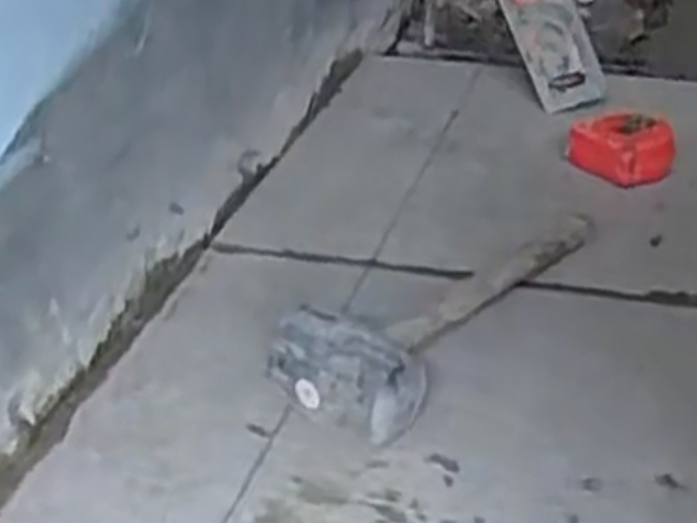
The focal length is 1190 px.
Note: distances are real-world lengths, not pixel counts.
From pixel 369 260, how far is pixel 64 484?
28.3 centimetres

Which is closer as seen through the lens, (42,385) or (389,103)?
(42,385)

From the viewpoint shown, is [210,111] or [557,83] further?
[557,83]

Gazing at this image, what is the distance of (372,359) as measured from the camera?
0.681 m

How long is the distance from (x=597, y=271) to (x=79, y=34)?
38.8 cm

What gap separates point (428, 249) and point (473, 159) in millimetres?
118

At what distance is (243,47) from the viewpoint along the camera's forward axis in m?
0.971

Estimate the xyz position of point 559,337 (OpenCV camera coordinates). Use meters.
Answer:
(0.140, 0.050, 0.788)

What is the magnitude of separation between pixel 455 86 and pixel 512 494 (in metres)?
0.546

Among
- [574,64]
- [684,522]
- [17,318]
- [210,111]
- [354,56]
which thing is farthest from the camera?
[354,56]

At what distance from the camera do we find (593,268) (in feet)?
2.775

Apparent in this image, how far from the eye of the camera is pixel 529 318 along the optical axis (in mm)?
812

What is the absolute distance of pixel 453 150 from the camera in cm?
100.1

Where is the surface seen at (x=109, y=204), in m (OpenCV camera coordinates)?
(-0.153, -0.038, 0.785)

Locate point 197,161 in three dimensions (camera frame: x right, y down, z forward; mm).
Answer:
(-112, -75, 895)

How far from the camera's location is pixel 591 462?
68.7 centimetres

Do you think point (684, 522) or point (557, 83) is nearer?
point (684, 522)

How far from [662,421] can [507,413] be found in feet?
0.306

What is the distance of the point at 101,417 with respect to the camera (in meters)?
0.749

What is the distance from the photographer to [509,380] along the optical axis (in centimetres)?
75.3

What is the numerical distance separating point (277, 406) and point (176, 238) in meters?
0.204

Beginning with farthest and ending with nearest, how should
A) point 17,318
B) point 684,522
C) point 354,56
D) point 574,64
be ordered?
point 354,56 → point 574,64 → point 17,318 → point 684,522

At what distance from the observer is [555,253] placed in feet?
2.774
